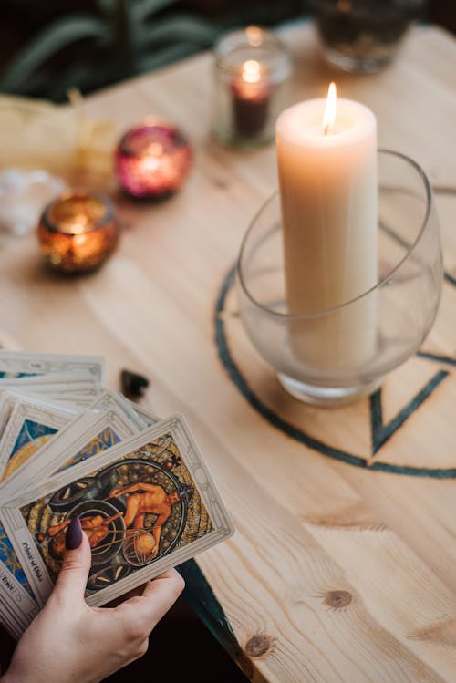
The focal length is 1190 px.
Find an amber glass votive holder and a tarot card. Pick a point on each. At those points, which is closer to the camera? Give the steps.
Amber glass votive holder: at (249, 87), depth ≈ 105.5 cm
Tarot card: at (56, 399), depth ≈ 82.6 cm
Compare the depths: 82.6 < 105.5
Answer: tarot card
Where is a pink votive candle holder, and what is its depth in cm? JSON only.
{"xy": [152, 160], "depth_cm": 101.0}
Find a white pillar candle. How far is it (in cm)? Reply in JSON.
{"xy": [330, 229], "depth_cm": 77.7}
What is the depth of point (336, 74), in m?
1.16
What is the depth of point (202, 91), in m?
1.16
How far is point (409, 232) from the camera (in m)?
0.90
